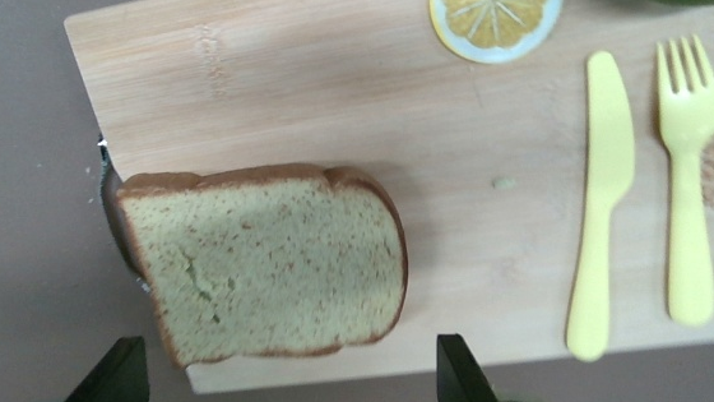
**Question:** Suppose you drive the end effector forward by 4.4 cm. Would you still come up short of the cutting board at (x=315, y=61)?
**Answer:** Yes.

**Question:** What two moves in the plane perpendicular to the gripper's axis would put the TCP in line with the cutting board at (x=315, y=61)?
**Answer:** 0.7 cm right; 9.9 cm up.

